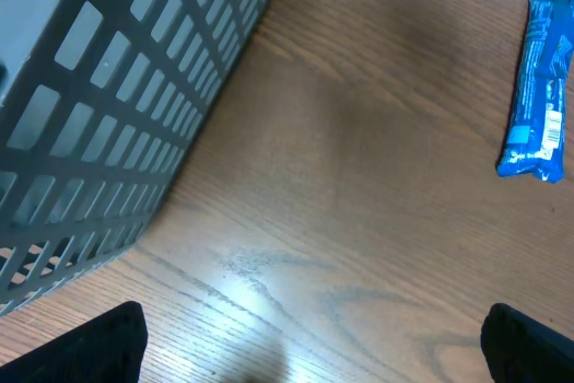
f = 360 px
The displacement from the fingertips to the blue bar @ (x=542, y=89) in the end-effector frame is 0.23 m right, 0.02 m up and 0.29 m forward.
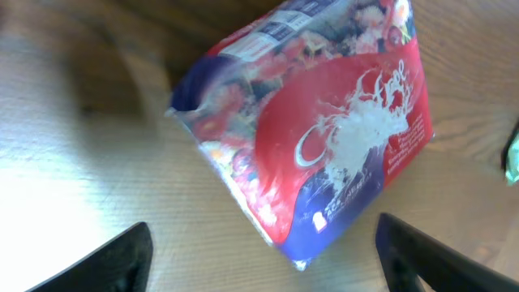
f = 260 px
The displacement from the fingertips to the packet @ (x=324, y=138) in the end-effector frame is 0.03 m right, 0.03 m up and 0.04 m forward.
